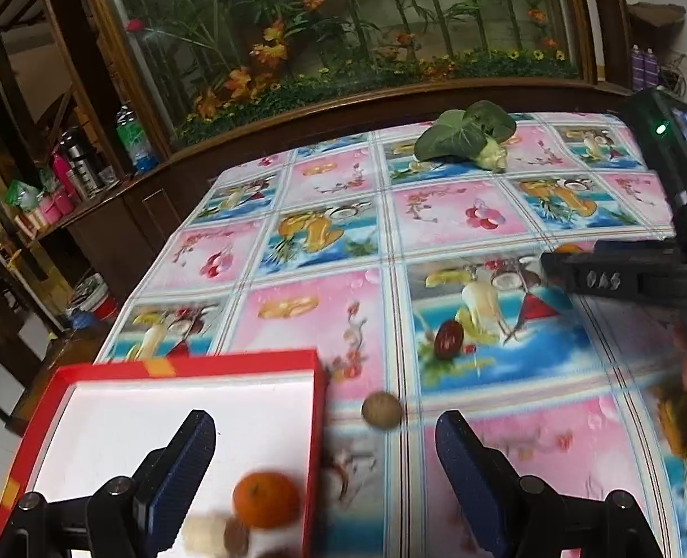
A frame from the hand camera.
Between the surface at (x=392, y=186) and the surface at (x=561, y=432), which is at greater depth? The surface at (x=392, y=186) is farther.
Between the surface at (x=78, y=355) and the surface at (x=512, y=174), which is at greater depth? The surface at (x=78, y=355) is farther.
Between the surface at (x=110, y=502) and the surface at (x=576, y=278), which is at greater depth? The surface at (x=576, y=278) is farther.
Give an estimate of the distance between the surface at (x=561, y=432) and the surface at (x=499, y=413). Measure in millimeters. About 39 millimetres apart.
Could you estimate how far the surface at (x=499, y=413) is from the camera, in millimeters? Maybe 171 millimetres.
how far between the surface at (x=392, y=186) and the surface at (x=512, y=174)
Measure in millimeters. My estimate is 156 millimetres.
